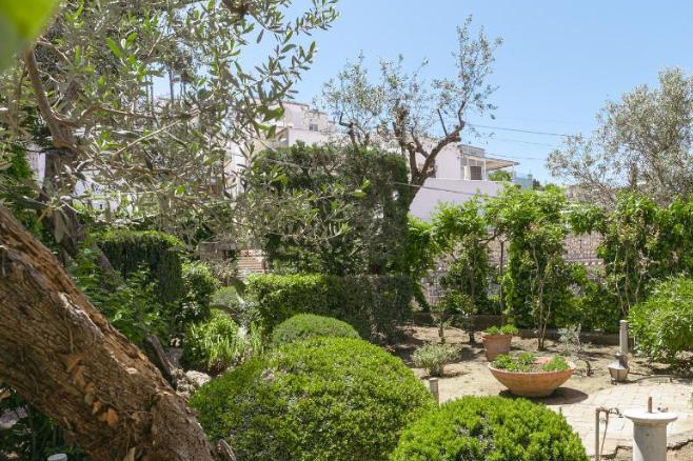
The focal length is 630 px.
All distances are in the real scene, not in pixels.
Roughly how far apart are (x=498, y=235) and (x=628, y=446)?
7.09m

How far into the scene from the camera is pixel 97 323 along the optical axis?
5.56 ft

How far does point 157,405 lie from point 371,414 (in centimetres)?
292

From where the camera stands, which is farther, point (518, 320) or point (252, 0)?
point (518, 320)

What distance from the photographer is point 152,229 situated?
4.56 m

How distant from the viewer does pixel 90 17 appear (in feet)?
13.2

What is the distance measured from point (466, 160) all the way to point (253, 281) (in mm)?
35247

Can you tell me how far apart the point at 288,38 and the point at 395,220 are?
26.2 ft

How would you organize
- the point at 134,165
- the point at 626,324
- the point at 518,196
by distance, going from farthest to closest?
the point at 518,196
the point at 626,324
the point at 134,165

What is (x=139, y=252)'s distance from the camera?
30.8 feet

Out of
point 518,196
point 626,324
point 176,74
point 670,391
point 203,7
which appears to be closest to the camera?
point 203,7

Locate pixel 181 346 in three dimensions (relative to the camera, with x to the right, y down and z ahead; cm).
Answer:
(-230, 172, 957)

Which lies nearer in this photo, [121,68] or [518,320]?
[121,68]

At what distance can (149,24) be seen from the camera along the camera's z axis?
3.70m

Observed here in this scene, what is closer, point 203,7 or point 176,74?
point 203,7

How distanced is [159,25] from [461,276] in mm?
9429

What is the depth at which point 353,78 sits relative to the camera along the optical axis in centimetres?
1508

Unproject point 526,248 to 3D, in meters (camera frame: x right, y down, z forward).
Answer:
(3.44, 0.35, 11.70)

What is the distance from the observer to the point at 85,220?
540cm

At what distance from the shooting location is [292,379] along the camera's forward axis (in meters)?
4.70

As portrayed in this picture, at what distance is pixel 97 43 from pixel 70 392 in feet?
9.13

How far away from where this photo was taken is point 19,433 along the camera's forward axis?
5.88 metres

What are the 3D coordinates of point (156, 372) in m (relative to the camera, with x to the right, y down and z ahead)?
(-0.49, 0.39, 1.78)
